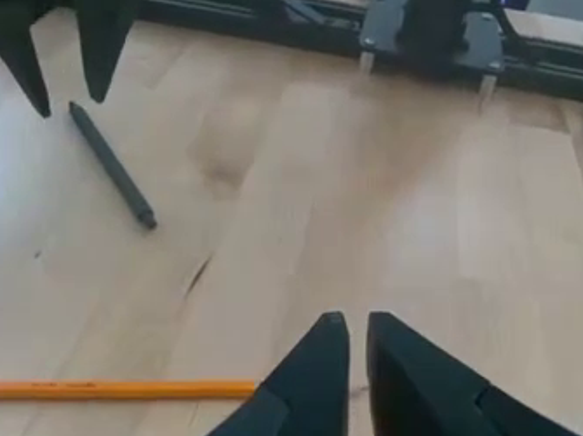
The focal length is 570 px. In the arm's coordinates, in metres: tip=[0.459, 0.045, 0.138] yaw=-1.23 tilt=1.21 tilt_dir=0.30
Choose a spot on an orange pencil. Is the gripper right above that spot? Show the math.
Orange pencil: pixel (101, 388)
Spot straight below the gripper: below the picture
Gap right in the picture ~ -0.090 m
Gap up in the picture ~ 0.079 m
Picture right, in the arm's axes = (cos(yaw), sin(yaw)) = (cos(-1.23), sin(-1.23)) = (0.334, -0.942)
Picture up, in the arm's axes = (-sin(yaw), cos(yaw)) = (0.942, 0.334)
Move = gap right * picture right + gap up * picture up = -0.090 * (0.334, -0.942) + 0.079 * (0.942, 0.334) = (0.044, 0.111) m
Target = tip + move = (0.459, 0.045) + (0.044, 0.111) = (0.503, 0.156) m
Distance to move = sqrt(0.044**2 + 0.111**2) = 0.119 m
Lined up (within 0.02 m)? 0.119 >= 0.02, so no
